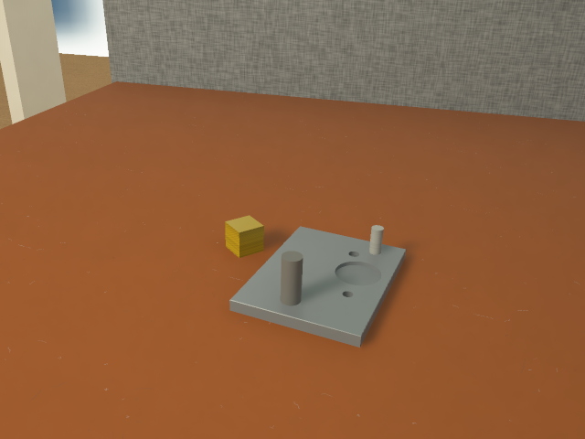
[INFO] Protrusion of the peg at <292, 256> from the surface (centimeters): 4.3
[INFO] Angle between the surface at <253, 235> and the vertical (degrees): 0
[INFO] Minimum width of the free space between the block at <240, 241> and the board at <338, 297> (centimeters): 2.0
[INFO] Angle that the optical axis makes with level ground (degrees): 26
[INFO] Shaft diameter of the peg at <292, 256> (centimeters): 1.8
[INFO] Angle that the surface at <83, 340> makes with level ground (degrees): 0
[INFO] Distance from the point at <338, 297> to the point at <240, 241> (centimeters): 12.4
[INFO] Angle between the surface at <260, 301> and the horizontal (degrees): 0
